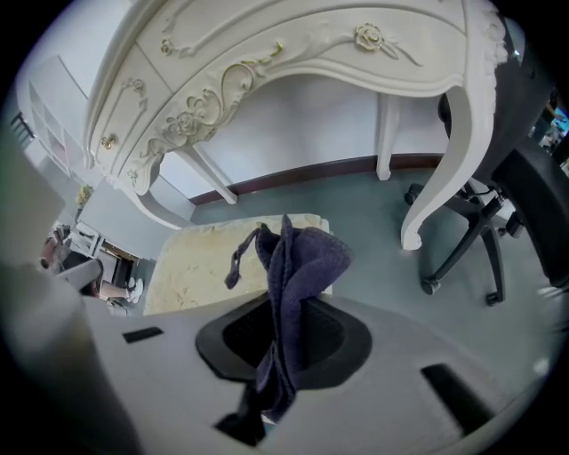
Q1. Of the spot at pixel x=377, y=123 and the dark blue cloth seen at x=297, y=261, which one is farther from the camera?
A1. The spot at pixel x=377, y=123

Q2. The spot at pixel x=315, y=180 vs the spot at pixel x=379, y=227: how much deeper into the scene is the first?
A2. 9.3 inches

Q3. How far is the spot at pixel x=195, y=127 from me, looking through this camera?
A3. 6.2 inches

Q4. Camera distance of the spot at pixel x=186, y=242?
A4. 8.2 inches

